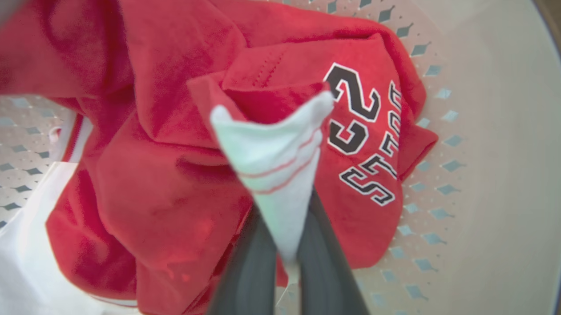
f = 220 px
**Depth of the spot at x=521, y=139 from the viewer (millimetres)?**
85 mm

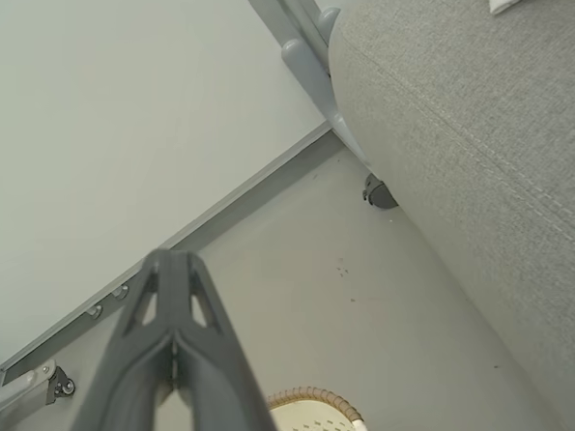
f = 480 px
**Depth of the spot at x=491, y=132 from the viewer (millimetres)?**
300 mm

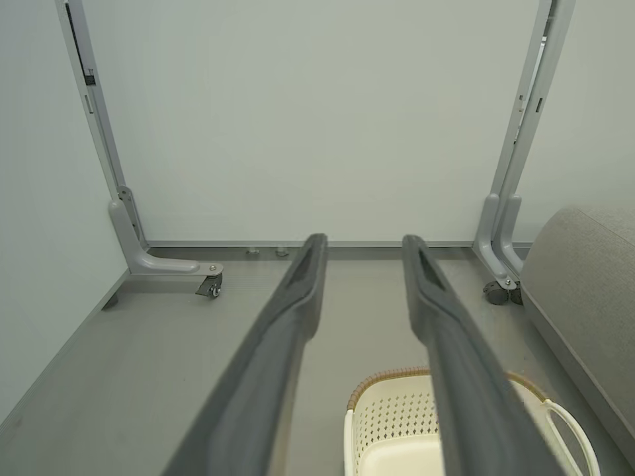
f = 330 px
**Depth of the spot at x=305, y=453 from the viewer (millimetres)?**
533 mm

